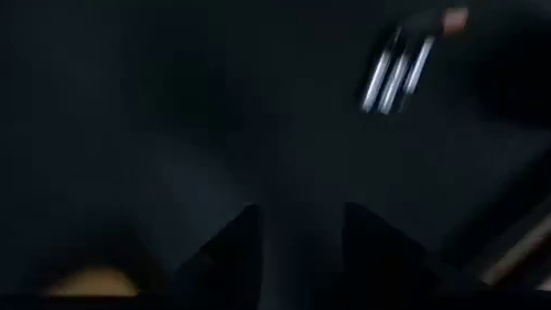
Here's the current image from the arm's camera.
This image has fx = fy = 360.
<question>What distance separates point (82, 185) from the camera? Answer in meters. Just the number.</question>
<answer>0.215</answer>
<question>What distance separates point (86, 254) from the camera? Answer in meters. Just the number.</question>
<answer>0.225</answer>
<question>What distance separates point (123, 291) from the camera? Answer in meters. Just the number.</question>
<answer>0.236</answer>
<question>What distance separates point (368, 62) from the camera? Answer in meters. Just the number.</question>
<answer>0.239</answer>
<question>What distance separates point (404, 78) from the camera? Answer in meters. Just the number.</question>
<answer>0.245</answer>
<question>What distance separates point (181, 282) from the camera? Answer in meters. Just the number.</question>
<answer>0.060</answer>
